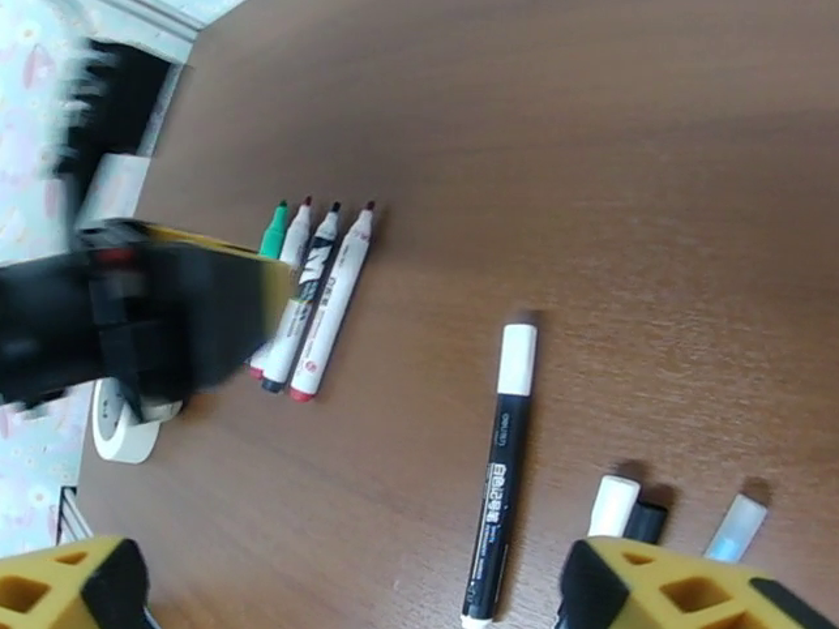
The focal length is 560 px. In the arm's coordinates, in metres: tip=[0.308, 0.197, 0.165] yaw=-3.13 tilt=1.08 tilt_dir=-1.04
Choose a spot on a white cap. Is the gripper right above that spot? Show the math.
White cap: pixel (745, 516)
Where the gripper would land: (617, 515)
Error right in the picture ≈ 0.054 m
Error up in the picture ≈ -0.009 m
Picture right, in the arm's axes = (cos(yaw), sin(yaw)) = (cos(-3.13), sin(-3.13)) = (-1.000, -0.012)
Picture up, in the arm's axes = (-sin(yaw), cos(yaw)) = (0.012, -1.000)
Move = error right · picture right + error up · picture up = 0.054 · (-1.000, -0.012) + (-0.009) · (0.012, -1.000) = (-0.054, 0.008) m
New position = tip + move = (0.308, 0.197) + (-0.054, 0.008) = (0.254, 0.205) m
Length of the move = √((-0.054)² + 0.008²) = 0.055 m
Lined up (within 0.02 m)? 0.055 ≥ 0.02, so no
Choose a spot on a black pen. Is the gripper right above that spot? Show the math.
Black pen: pixel (519, 332)
Where the gripper would land: (617, 515)
Error right in the picture ≈ -0.037 m
Error up in the picture ≈ 0.085 m
Picture right, in the arm's axes = (cos(yaw), sin(yaw)) = (cos(-3.13), sin(-3.13)) = (-1.000, -0.012)
Picture up, in the arm's axes = (-sin(yaw), cos(yaw)) = (0.012, -1.000)
Move = error right · picture right + error up · picture up = -0.037 · (-1.000, -0.012) + 0.085 · (0.012, -1.000) = (0.038, -0.085) m
New position = tip + move = (0.308, 0.197) + (0.038, -0.085) = (0.346, 0.112) m
Length of the move = √(0.038² + (-0.085)²) = 0.093 m
Lined up (within 0.02 m)? 0.093 ≥ 0.02, so no
